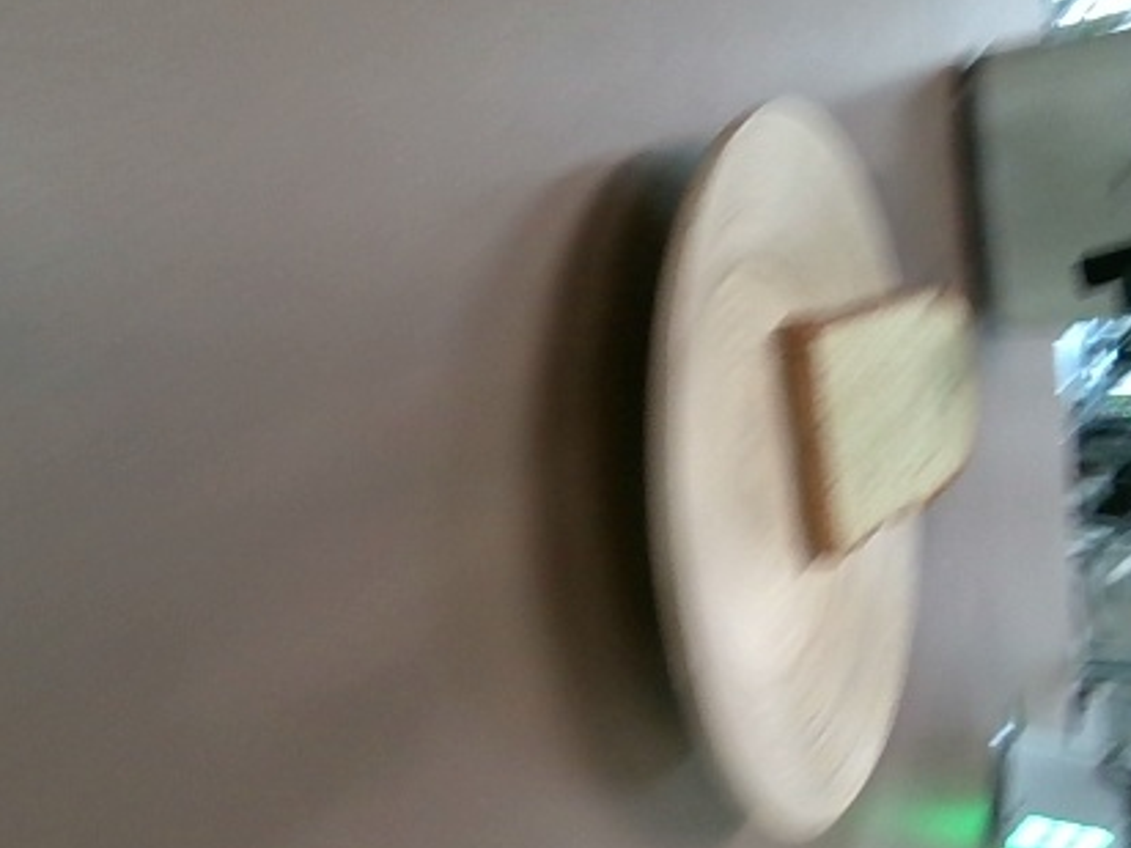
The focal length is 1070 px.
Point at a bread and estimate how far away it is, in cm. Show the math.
Position in the image: (882, 371)
Opposite edges: (871, 301), (900, 511)
Span in the image = sqrt((900 - 871)**2 + (511 - 301)**2) = 212 px
Real span ~ 11.1 cm
Distance = focal length * real span / span in the image = 1070 * 11.1 / 212 = 56.0 cm
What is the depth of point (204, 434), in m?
0.234
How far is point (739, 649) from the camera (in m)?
0.423
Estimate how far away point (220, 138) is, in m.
0.238
